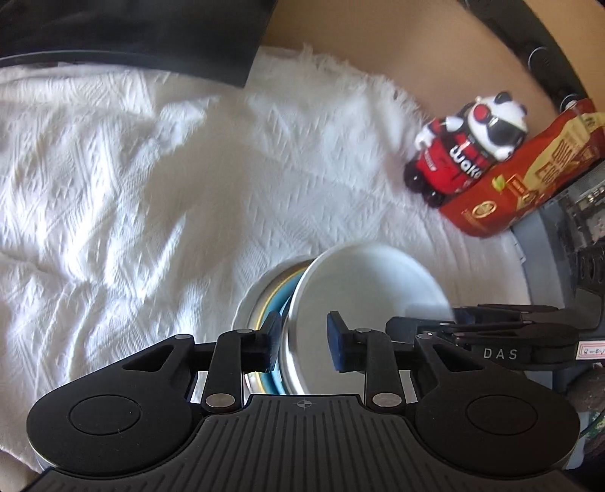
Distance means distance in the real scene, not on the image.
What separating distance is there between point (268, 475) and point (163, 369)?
0.04 meters

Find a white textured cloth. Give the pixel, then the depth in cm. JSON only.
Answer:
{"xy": [132, 189], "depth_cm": 21.9}

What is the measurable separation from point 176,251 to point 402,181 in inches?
14.75

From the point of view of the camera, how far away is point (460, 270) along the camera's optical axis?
1.423 feet

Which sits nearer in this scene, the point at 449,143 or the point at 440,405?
the point at 440,405

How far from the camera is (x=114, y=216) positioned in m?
0.21

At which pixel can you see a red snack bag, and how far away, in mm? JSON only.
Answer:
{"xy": [529, 174], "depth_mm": 321}

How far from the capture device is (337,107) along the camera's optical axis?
1.237 feet

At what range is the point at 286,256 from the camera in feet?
1.03

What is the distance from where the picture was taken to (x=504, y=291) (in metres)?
0.47

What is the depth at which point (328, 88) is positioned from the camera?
358 mm

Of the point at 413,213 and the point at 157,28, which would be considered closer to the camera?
the point at 157,28

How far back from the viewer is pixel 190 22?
20.3 cm

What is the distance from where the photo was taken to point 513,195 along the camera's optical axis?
364 mm

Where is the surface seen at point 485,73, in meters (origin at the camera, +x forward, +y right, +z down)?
(0.326, 0.301, -0.289)

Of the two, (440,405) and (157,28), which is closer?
(440,405)

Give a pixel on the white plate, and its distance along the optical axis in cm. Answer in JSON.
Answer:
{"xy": [363, 280], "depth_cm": 18.1}

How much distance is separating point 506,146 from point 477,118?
5.7 centimetres

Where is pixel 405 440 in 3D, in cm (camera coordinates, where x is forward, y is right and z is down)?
(4.6, 2.1, 4.1)

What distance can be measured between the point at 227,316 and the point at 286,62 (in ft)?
1.04

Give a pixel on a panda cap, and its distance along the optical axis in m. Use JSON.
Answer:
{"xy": [461, 151], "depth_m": 0.352}
